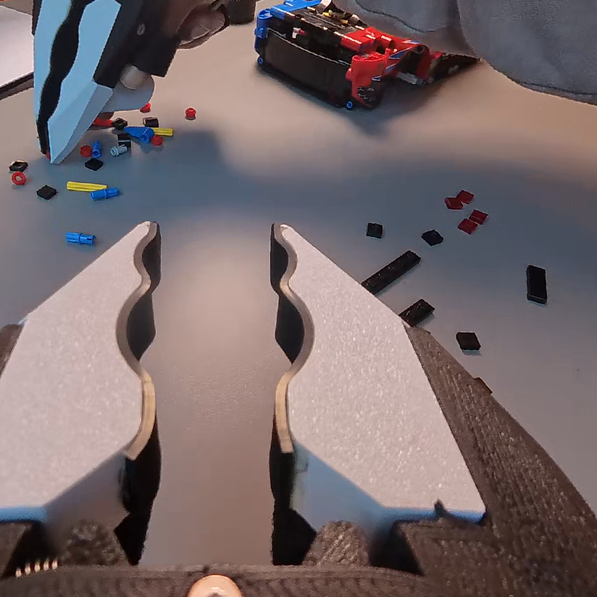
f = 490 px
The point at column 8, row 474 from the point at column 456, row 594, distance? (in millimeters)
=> Around 58 millimeters
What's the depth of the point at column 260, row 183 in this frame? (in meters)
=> Around 0.296 meters
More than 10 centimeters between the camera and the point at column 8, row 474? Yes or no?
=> No
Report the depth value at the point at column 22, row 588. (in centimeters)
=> Around 4.8 centimeters
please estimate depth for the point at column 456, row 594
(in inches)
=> Around 2.4 inches
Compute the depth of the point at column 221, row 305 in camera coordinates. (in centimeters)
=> Around 22.8 centimeters
